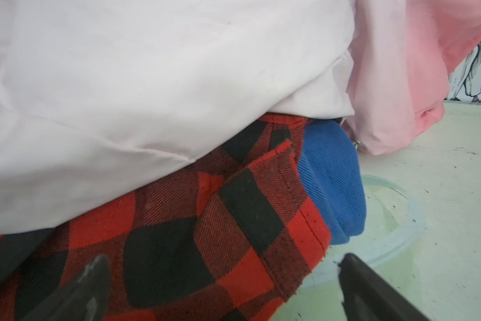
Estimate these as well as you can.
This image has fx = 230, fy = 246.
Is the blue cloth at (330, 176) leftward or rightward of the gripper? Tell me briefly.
Going by the photo, right.
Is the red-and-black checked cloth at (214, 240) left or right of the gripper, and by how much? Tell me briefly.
Probably 5 millimetres to the left.
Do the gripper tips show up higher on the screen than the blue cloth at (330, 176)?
No.
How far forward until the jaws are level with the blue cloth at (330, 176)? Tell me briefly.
The blue cloth at (330, 176): 64 millimetres.
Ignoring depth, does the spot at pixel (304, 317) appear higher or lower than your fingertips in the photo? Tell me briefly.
In the photo, the spot at pixel (304, 317) appears lower than the fingertips.
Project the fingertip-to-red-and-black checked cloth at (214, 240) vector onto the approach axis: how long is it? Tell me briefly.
17 millimetres.
